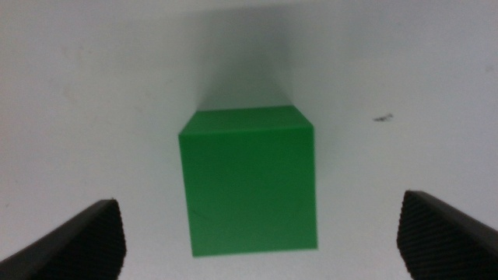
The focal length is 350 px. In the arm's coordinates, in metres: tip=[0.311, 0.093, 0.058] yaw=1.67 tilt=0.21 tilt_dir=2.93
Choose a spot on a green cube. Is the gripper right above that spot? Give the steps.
Green cube: at (247, 150)
Going straight down, the gripper lands at: (260, 218)
Error right in the picture: about -0.005 m
Error up in the picture: about 0.028 m
Picture right, in the arm's axes = (cos(yaw), sin(yaw)) = (cos(1.67), sin(1.67)) = (-0.099, 0.995)
Picture up, in the arm's axes = (-sin(yaw), cos(yaw)) = (-0.995, -0.099)
Move = error right * picture right + error up * picture up = -0.005 * (-0.099, 0.995) + 0.028 * (-0.995, -0.099) = (-0.027, -0.008) m
Target = tip + move = (0.311, 0.093) + (-0.027, -0.008) = (0.284, 0.085) m
Length of the move = sqrt((-0.027)^2 + (-0.008)^2) = 0.028 m
Lined up (within 0.02 m)? 0.028 >= 0.02, so no
